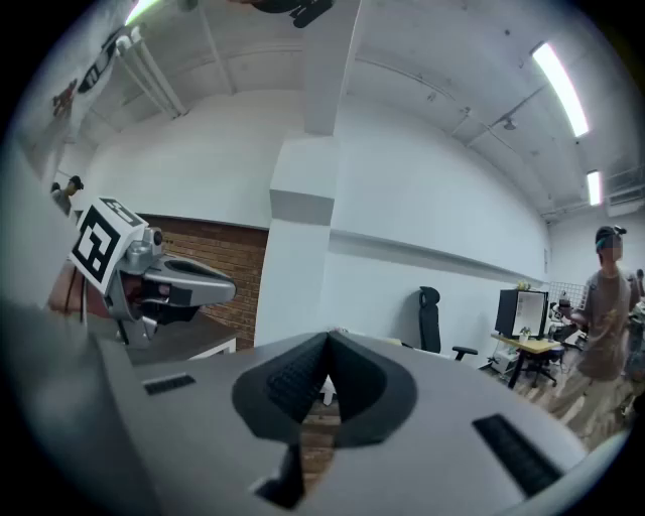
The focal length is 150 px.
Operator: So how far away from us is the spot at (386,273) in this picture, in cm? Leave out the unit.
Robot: 124.9
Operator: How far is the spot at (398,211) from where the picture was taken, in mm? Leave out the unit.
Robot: 1141
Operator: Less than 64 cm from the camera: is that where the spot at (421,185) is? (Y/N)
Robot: N.
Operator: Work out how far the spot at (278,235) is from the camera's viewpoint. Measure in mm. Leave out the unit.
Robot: 1001
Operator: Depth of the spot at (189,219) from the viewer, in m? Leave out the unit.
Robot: 1.030
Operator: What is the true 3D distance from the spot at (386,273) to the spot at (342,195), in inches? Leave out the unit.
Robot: 29.3
